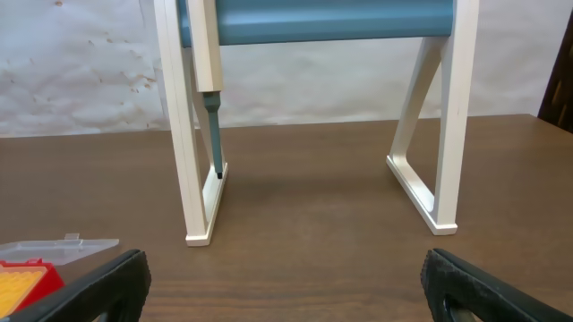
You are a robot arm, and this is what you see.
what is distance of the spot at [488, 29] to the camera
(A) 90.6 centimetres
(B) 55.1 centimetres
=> B
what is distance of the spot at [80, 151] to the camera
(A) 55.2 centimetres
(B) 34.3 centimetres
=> A
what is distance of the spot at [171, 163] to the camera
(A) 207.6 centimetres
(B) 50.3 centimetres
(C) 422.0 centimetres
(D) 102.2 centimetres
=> B
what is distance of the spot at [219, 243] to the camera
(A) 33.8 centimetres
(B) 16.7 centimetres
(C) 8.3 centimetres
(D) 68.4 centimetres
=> A
